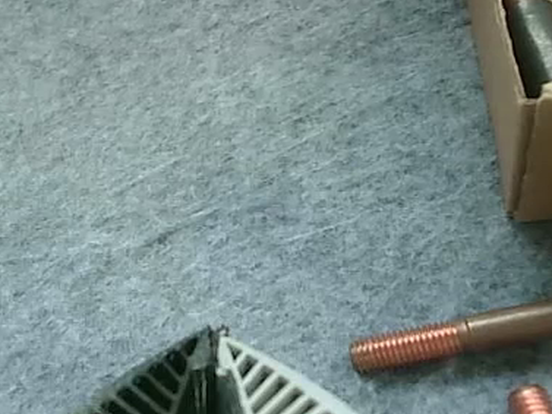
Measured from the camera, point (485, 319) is 16.2 centimeters away.
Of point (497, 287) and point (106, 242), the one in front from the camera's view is point (497, 287).
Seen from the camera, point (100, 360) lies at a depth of 19.2 centimeters.
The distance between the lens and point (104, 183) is 22.7 centimeters.
